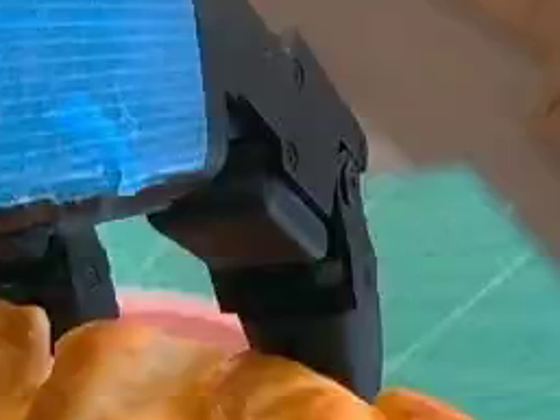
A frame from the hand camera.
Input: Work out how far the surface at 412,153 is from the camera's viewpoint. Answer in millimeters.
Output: 1713 millimeters
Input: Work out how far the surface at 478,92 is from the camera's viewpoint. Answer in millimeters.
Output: 1939 millimeters
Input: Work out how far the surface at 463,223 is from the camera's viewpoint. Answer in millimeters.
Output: 500 millimeters
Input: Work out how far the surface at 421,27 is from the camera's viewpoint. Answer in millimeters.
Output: 2205 millimeters
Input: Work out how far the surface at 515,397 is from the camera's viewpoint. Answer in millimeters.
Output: 391 millimeters
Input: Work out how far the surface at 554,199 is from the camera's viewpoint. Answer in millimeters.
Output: 1616 millimeters
